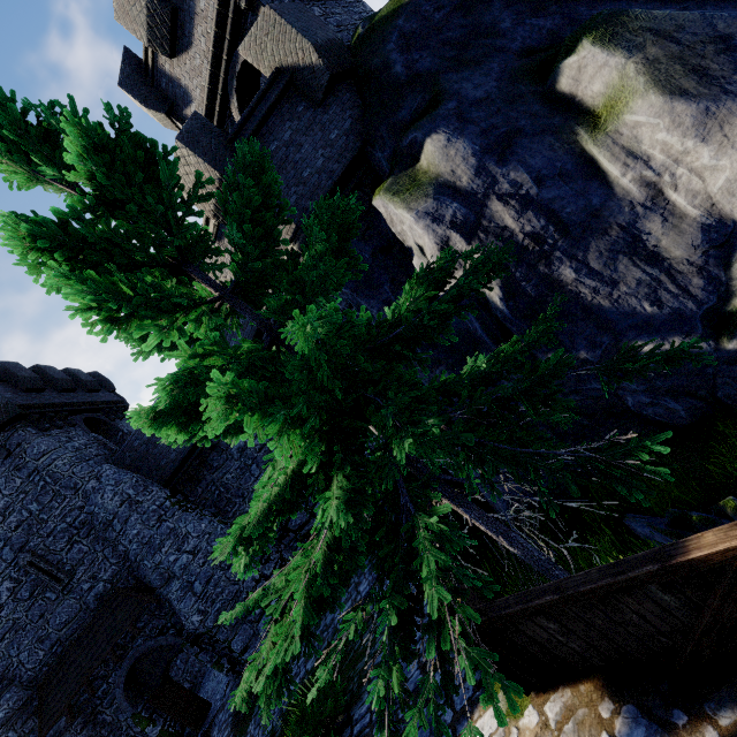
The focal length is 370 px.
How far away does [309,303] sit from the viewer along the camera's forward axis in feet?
13.6

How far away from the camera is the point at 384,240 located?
9250mm

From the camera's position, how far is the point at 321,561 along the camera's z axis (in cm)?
413

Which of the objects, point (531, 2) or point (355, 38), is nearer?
point (531, 2)

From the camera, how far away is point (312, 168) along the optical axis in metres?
8.89

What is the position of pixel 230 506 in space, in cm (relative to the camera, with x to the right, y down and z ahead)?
(-685, 685, 1834)

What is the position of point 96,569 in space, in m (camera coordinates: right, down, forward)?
(-11.16, 8.23, 15.09)

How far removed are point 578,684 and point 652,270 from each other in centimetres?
571

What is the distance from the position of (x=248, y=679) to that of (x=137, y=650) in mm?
16337

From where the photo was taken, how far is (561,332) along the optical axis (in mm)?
6355

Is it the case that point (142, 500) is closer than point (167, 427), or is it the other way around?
point (167, 427)

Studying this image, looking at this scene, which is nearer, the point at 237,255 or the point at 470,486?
the point at 470,486

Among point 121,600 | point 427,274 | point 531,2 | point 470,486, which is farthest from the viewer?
point 121,600

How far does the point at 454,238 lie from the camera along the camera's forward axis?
23.3ft

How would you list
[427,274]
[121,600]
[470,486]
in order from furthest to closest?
[121,600] > [427,274] > [470,486]

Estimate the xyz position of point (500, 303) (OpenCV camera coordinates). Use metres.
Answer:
(2.41, -1.19, 6.73)

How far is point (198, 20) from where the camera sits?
1076 cm

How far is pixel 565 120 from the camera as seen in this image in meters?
6.45

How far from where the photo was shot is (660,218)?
5.80m

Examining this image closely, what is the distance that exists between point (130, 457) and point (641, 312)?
65.6 ft

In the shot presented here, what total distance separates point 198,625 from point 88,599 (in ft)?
15.1

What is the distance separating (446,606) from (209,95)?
15.4 metres

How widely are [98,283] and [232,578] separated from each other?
15.1 metres
